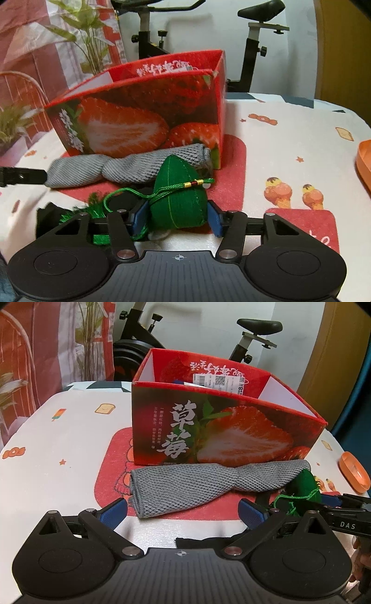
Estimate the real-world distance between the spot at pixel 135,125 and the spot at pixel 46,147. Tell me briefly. Estimated: 15.4in.
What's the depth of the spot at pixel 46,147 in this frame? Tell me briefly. Approximately 15.8in.
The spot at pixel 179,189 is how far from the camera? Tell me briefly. About 5.7in from the camera.
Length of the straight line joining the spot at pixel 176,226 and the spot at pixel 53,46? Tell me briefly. I'd say 28.2in.
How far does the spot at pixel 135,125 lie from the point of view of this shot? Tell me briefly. Around 8.3in.
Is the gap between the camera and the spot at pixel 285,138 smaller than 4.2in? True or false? false
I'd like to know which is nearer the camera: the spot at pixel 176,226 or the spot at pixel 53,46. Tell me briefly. Looks like the spot at pixel 176,226.
